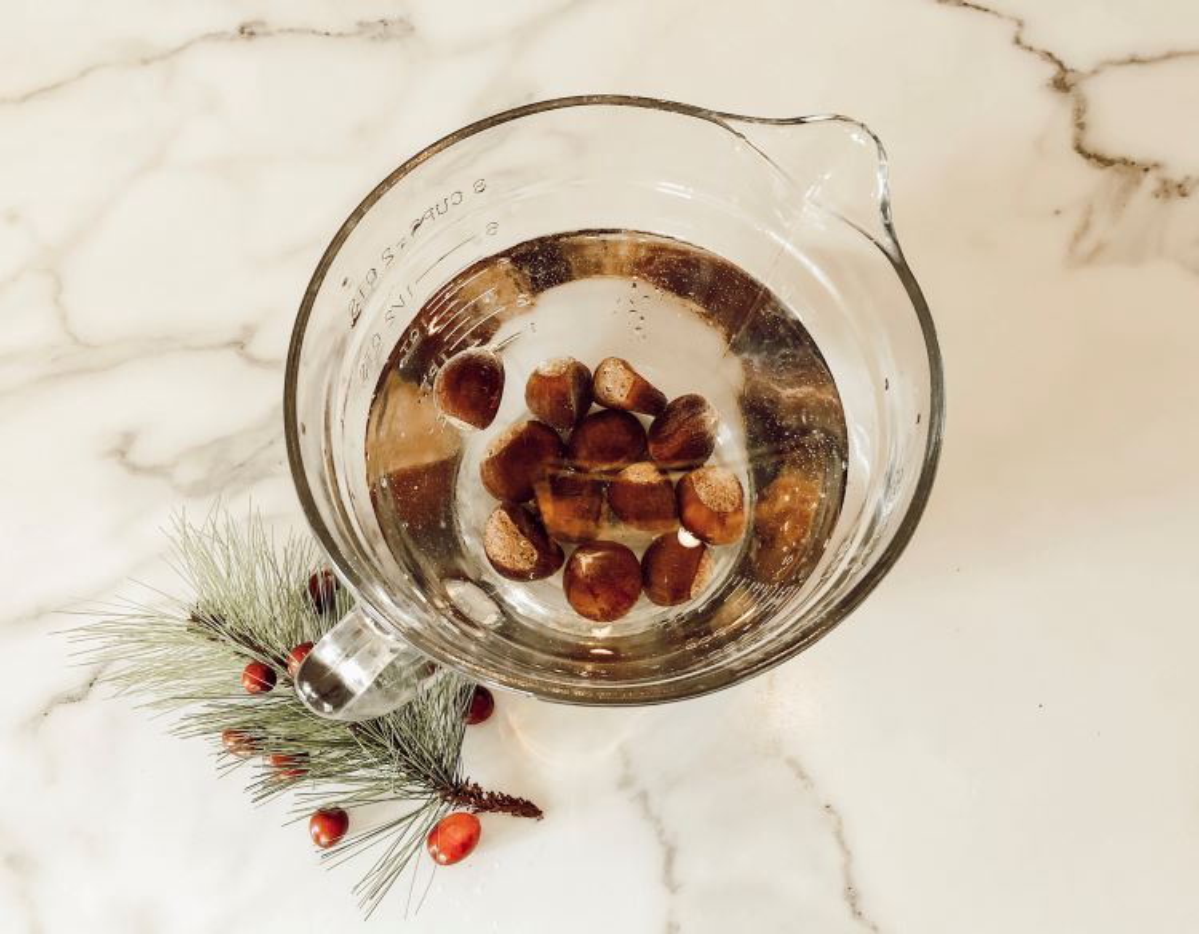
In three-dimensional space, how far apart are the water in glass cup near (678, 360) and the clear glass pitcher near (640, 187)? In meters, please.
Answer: 0.067m.
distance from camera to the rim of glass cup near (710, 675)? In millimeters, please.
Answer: 538mm.
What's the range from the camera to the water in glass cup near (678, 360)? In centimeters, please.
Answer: 64.6cm.
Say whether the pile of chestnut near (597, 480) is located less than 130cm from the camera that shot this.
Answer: Yes.
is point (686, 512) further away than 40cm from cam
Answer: Yes.
